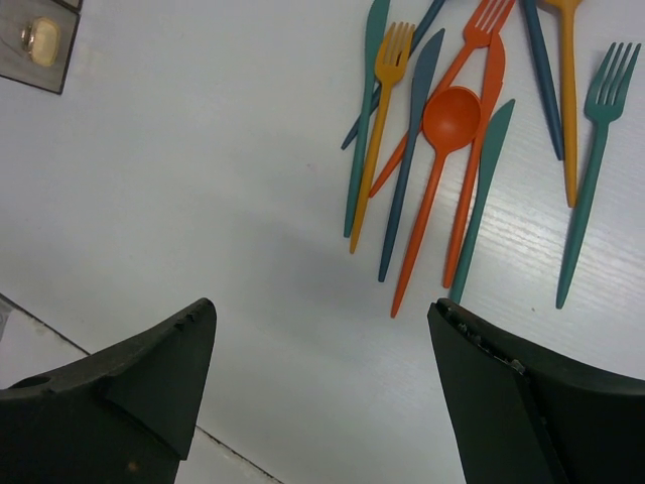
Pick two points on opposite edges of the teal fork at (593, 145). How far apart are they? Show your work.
True size: about 14.4 cm
Edges: (562, 259), (621, 44)
Apparent size = sqrt((621 - 562)^2 + (259 - 44)^2) = 223 px
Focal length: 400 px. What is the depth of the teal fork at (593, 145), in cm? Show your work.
Depth = focal length * true size / apparent size = 400 * 14.4 / 223 = 25.8 cm
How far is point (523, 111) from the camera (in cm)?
27.7
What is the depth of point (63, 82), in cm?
37.8
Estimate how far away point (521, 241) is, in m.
0.28
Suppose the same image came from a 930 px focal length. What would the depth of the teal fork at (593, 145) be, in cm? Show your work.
Depth = focal length * true size / apparent size = 930 * 14.4 / 223 = 60.1 cm
